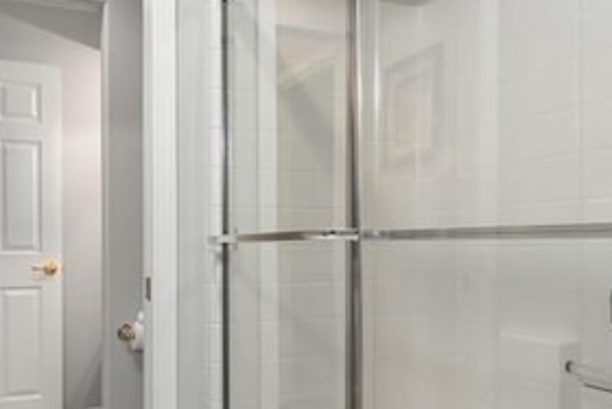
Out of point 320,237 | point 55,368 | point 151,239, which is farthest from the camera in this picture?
point 55,368

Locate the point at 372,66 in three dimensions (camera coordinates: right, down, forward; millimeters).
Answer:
(141, -299, 1439)

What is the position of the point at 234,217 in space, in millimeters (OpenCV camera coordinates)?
(-203, 39, 1762)

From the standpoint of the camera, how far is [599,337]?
1.48 m

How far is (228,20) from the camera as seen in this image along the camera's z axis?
5.83 ft

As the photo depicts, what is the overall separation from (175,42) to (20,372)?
2.17 metres

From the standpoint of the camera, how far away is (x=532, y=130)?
5.42ft

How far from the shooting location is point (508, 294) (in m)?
1.68

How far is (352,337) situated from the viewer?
56.4 inches

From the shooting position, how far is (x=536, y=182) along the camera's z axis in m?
1.65

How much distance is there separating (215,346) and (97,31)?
7.46ft

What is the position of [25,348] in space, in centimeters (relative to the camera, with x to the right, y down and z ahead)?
(-144, 74, 309)

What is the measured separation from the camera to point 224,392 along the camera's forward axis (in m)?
1.74

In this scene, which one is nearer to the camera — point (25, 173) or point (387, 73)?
point (387, 73)

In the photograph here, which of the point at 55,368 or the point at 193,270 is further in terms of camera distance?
the point at 55,368

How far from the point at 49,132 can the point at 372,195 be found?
2.38 meters

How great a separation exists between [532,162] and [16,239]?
2.54 m

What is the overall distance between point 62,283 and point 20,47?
4.06ft

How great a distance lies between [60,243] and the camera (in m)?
3.27

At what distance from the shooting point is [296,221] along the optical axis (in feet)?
5.34

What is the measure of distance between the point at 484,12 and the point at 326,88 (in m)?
0.52

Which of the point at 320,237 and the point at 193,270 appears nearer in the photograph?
the point at 320,237

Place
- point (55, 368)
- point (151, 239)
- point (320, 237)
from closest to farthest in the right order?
1. point (320, 237)
2. point (151, 239)
3. point (55, 368)
